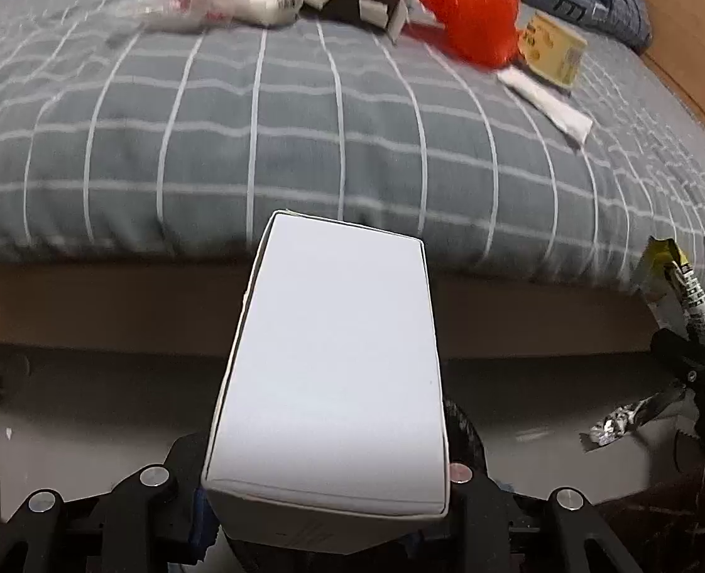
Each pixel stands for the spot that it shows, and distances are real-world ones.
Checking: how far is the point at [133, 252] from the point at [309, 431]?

~19.4 centimetres

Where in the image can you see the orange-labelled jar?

orange-labelled jar not visible

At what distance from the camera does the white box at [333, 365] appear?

~6.9 centimetres

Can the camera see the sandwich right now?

no

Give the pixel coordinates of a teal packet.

not in view

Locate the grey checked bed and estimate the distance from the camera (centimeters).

[276, 132], 19.9 centimetres

